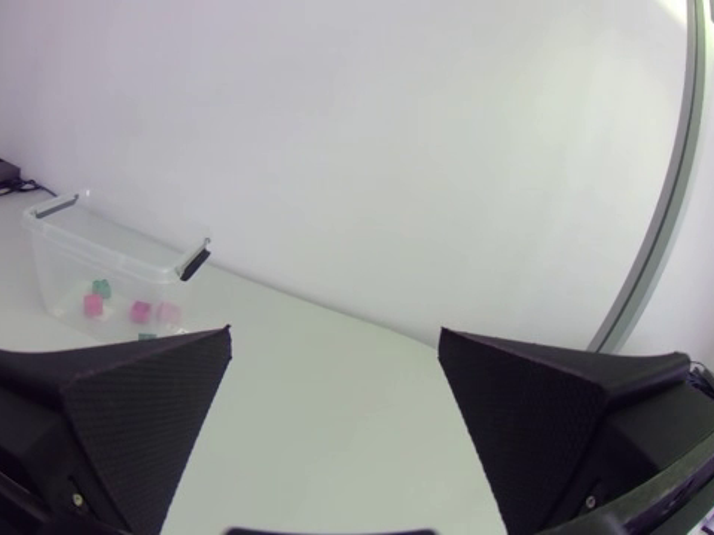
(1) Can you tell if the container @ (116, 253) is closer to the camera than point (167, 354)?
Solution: no
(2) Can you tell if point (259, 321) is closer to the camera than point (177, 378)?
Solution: no
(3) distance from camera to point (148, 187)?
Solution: about 712 millimeters
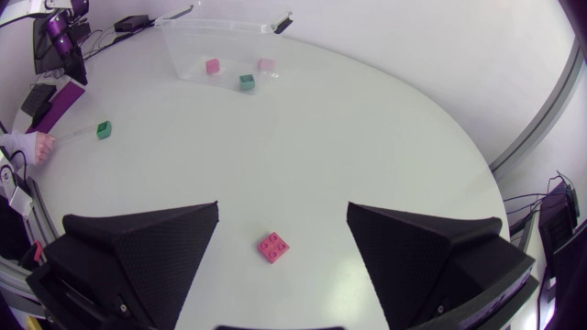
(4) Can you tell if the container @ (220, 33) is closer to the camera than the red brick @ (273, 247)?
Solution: no
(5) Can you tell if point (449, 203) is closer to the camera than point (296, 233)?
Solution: no
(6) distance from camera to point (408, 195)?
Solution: about 348 millimeters
